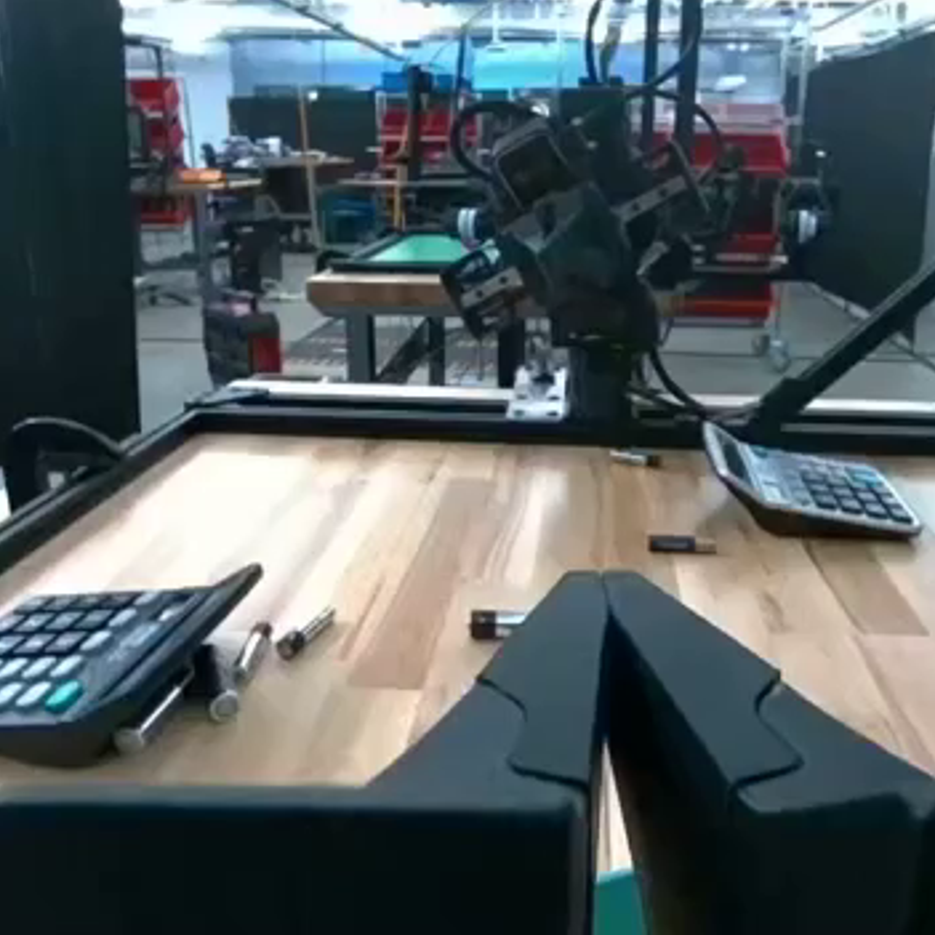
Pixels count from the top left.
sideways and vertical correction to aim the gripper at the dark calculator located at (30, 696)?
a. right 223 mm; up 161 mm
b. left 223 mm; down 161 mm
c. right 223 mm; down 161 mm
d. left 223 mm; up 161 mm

b

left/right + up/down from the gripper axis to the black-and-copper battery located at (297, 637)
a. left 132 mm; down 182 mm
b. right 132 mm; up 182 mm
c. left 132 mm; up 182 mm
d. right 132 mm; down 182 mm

a

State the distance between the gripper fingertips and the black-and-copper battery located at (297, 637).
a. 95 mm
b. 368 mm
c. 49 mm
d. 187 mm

b

